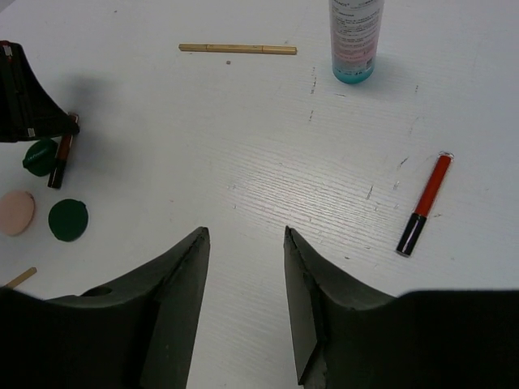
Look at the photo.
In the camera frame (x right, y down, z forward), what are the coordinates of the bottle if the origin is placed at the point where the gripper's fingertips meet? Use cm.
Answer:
(8.4, -16.2, 10.5)
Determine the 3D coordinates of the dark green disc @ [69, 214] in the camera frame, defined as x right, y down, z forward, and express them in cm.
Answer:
(-23.7, 1.9, 39.2)
